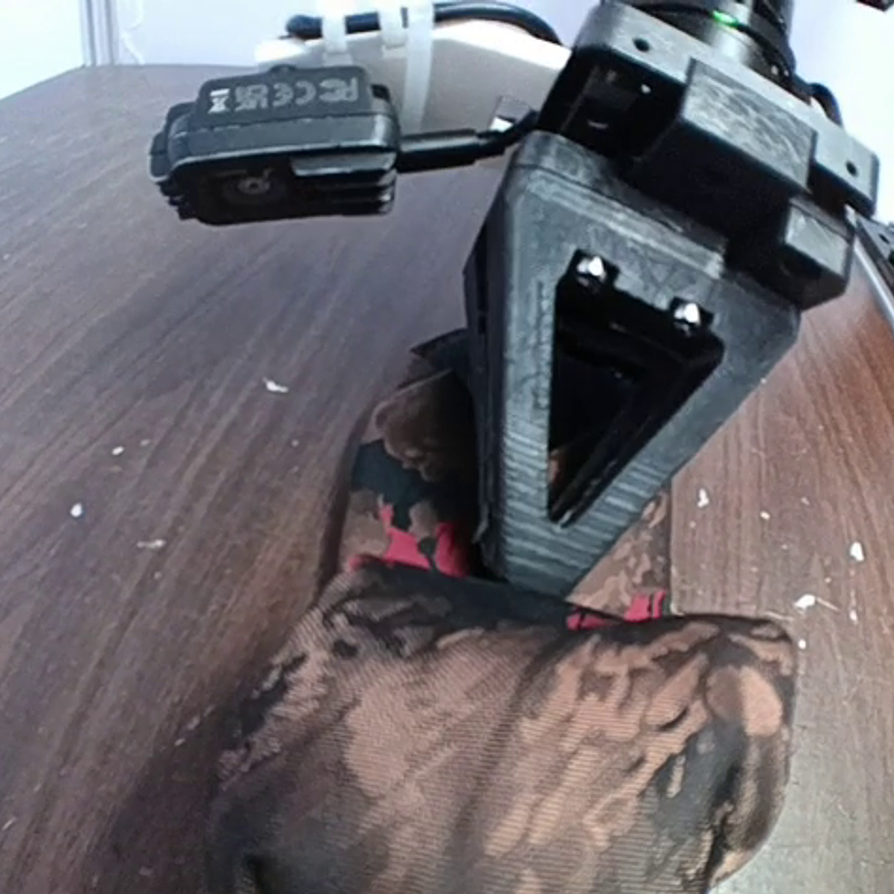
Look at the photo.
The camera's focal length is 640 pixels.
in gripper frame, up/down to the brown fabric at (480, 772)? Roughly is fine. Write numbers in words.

up three centimetres

